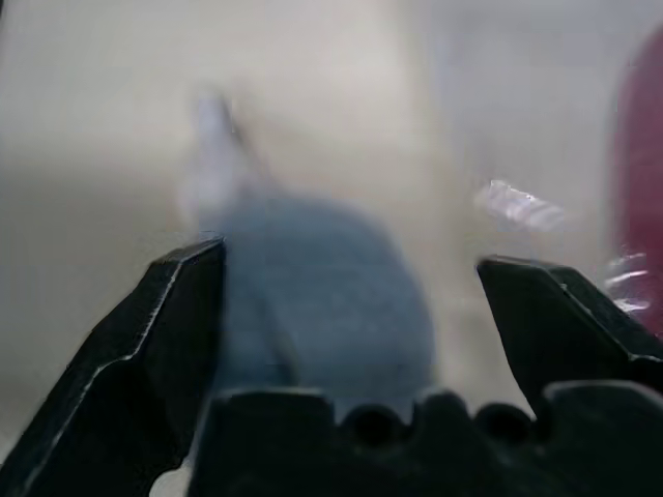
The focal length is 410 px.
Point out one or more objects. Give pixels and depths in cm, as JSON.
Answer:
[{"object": "disc", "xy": [321, 300], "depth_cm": 9.0}]

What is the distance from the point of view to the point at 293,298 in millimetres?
90

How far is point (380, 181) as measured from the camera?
13.4cm

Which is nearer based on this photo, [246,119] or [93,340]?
[93,340]

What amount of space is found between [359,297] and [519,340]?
3.5 centimetres

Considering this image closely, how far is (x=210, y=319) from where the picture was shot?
0.083m

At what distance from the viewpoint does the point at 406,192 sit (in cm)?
13.4

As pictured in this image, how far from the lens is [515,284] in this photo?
8.4 centimetres

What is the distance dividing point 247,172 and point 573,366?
9.8 cm

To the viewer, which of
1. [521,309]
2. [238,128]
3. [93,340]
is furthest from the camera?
[238,128]

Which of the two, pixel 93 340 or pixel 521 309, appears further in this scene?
pixel 521 309

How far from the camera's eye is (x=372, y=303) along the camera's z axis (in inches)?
3.79

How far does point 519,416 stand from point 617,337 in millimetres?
20

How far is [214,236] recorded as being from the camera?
113mm

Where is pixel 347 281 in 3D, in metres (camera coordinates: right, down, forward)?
(0.005, 0.008, 0.100)

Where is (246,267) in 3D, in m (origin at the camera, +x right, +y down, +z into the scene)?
(-0.020, 0.005, 0.101)

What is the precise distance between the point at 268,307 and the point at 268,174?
0.051 meters

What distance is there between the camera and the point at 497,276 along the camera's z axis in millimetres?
92
